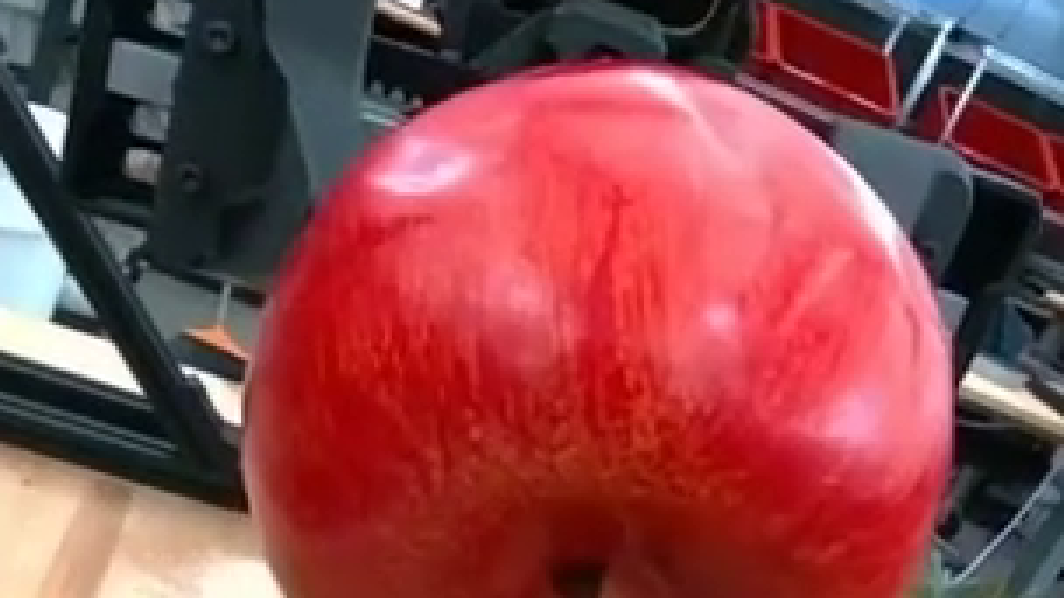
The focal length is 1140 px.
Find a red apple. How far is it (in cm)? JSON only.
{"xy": [600, 379], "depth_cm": 10.7}
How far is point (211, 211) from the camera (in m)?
0.196
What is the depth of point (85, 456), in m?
0.615
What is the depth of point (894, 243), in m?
0.121
